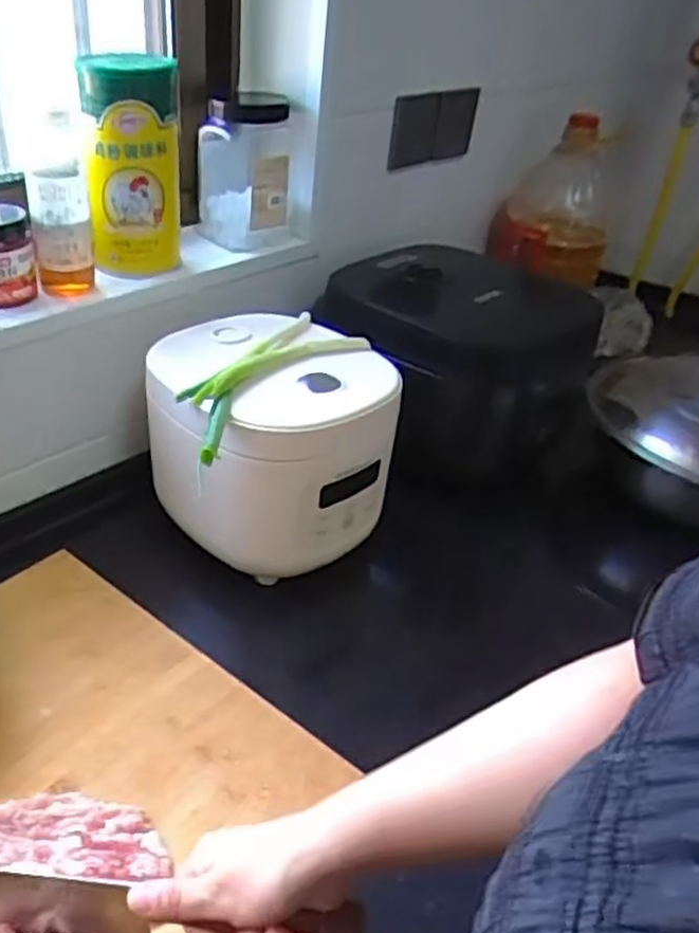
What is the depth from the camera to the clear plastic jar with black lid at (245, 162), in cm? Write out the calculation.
Edge pixels: (245, 92), (245, 250)
Real size across the view ≈ 19.0 cm
Size in pixels = 250 − 92 = 158 px
Focal length ≈ 750 px
Depth = focal length × real size ÷ size in pixels = 750 × 19.0 ÷ 158 = 90.2 cm
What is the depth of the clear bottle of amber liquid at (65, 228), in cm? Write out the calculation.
Edge pixels: (54, 165), (68, 296)
Real size across the view ≈ 13.4 cm
Size in pixels = √((68 − 54)² + (296 − 165)²) = 132 px
Depth = focal length × real size ÷ size in pixels = 750 × 13.4 ÷ 132 = 76.1 cm
